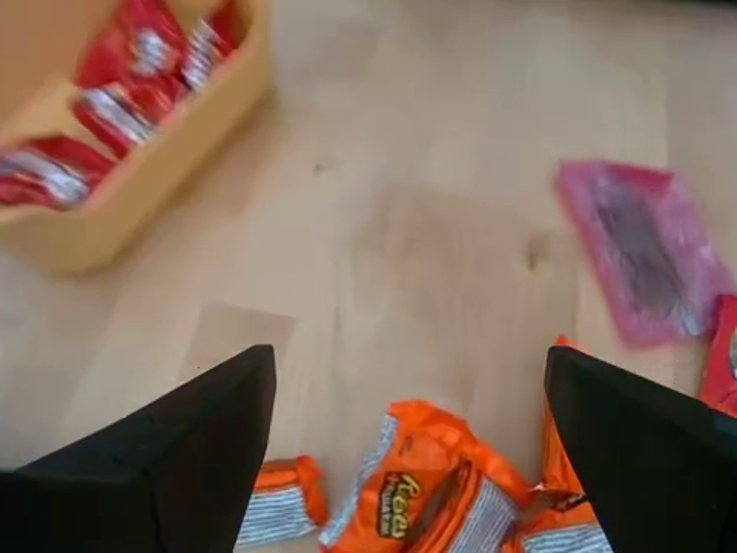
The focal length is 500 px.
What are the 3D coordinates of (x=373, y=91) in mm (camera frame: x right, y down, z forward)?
(4, -118, 319)

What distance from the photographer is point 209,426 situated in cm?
7.1

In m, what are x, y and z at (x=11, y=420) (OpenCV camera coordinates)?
(-0.171, 0.069, 0.238)

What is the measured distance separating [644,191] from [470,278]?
0.372 feet

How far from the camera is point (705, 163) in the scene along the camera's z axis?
0.947 ft

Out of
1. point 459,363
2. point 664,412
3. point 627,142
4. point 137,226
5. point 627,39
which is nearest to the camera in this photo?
point 664,412

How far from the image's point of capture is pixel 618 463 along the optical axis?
0.271ft

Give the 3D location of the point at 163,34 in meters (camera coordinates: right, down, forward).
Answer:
(-0.127, -0.150, 0.309)

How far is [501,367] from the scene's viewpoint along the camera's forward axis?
0.794 ft

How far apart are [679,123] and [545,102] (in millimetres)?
82

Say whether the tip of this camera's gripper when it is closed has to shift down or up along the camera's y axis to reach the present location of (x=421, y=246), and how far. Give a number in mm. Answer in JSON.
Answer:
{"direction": "up", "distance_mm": 36}

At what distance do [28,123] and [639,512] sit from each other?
0.363 metres

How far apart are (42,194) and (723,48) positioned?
16.93 inches

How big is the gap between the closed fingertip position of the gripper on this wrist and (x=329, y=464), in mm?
137

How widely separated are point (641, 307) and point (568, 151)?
0.104 meters

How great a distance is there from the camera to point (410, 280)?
0.863 feet

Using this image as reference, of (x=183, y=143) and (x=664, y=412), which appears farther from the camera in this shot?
(x=183, y=143)

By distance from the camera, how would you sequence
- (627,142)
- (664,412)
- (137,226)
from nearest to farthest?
(664,412), (137,226), (627,142)

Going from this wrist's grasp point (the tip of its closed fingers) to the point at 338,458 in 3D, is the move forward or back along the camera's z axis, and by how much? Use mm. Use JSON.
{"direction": "forward", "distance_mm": 118}

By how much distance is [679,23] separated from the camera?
33.8 centimetres

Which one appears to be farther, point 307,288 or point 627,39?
point 627,39

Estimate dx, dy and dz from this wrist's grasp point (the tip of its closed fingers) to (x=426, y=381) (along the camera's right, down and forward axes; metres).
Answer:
(0.016, 0.031, 0.131)

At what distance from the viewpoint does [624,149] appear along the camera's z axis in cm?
29.4

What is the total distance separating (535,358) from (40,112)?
1.067ft

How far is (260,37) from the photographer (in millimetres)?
270

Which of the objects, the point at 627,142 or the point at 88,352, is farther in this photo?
the point at 627,142

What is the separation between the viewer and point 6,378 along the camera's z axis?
9.73 inches
